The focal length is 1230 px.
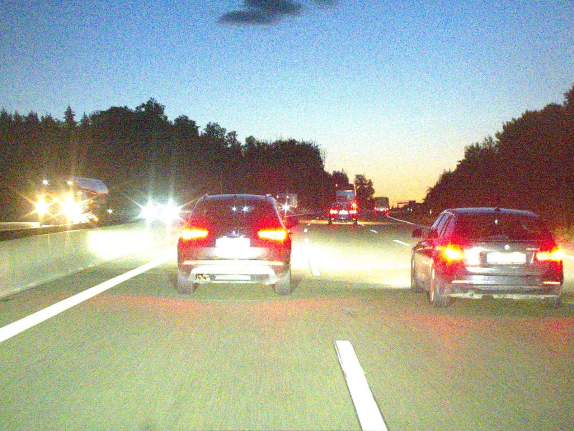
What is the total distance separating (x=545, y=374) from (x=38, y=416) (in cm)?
464

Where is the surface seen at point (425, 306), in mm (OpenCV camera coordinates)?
(1964, 1283, 17416)

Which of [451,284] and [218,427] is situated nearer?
[218,427]

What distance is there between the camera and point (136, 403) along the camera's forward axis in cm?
922

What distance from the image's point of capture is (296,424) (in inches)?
330

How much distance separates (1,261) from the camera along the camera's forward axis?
60.9 feet

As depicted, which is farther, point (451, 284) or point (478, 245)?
point (451, 284)

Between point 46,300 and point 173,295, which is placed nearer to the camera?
point 46,300

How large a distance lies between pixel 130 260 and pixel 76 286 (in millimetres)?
8480

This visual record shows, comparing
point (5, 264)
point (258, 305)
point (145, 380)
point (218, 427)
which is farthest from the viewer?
point (5, 264)

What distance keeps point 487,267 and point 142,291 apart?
6763mm

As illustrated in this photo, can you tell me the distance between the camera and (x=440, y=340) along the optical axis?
1343 cm

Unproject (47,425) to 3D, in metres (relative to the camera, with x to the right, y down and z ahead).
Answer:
(-1.60, 1.40, 8.22)

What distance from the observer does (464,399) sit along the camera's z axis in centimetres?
955

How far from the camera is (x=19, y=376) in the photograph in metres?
10.4

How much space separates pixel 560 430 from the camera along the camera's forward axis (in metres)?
8.29

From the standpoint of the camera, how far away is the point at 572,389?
1008 centimetres

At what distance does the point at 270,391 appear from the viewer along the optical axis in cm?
989

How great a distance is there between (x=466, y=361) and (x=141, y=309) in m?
6.03

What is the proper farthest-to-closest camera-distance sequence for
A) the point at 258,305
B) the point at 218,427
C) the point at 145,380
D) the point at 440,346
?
the point at 258,305
the point at 440,346
the point at 145,380
the point at 218,427

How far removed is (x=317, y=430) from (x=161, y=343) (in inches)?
190

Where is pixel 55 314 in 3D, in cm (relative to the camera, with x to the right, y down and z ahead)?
(-297, 126, 1578)

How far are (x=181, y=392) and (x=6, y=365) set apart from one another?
7.03ft
